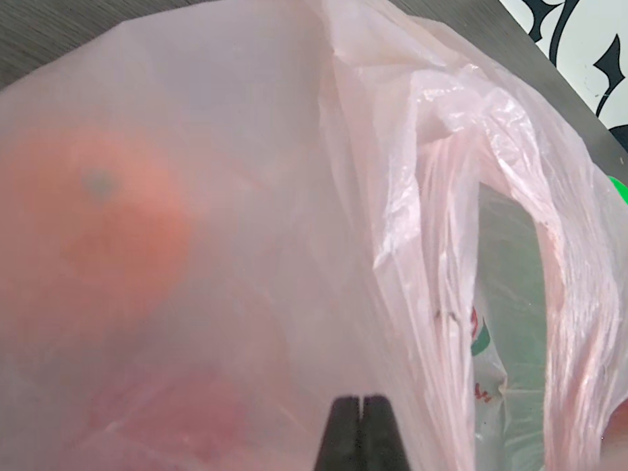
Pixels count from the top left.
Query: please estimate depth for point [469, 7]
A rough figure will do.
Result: Roughly 487 millimeters
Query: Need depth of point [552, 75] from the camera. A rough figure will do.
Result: Roughly 608 millimeters
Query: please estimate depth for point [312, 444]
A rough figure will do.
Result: Roughly 192 millimeters
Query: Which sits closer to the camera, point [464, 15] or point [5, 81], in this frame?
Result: Point [5, 81]
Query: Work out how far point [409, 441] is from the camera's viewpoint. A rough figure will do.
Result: Roughly 148 millimeters
